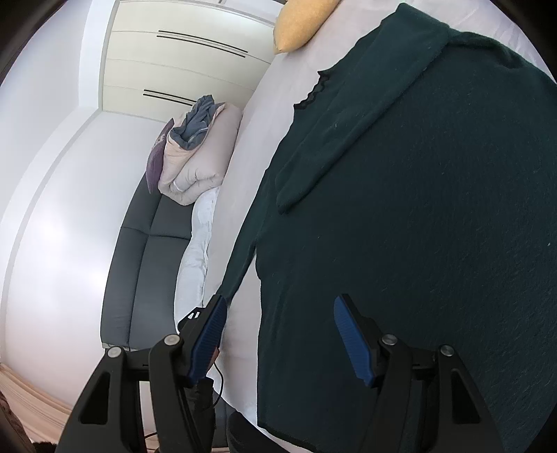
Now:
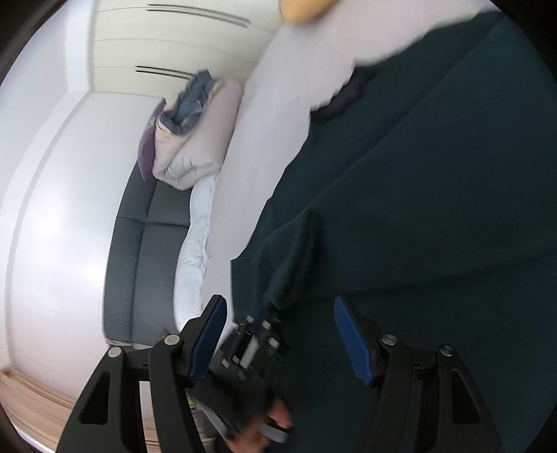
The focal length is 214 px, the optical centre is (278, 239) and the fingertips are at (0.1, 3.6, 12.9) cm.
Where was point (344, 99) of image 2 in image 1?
[313, 93]
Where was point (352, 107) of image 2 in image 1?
[317, 95]
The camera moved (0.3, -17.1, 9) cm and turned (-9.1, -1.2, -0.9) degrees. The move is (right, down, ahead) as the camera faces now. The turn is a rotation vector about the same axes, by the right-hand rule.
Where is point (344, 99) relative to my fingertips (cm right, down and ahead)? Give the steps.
Match in image 1: (313, 93)
Lens distortion: too large to triangulate
Estimated depth ≈ 19.9 cm
Right of the camera ≈ 7.5 cm
Down from the camera ≈ -16.1 cm
From the fingertips = (right, down, depth) − fingertips = (7.5, -16.1, 19.9) − (0.1, 3.6, 12.9) = (7.4, -19.7, 7.0) cm
Between the fingers? no
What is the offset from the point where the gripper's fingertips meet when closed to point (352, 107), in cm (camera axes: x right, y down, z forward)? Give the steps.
Match in image 1: (317, 95)
Lens distortion: too large to triangulate
Estimated depth ≈ 18.7 cm
Right of the camera ≈ 7.9 cm
Down from the camera ≈ -14.1 cm
From the fingertips = (right, down, depth) − fingertips = (7.9, -14.1, 18.7) − (0.1, 3.6, 12.9) = (7.8, -17.7, 5.8) cm
Between the fingers? no
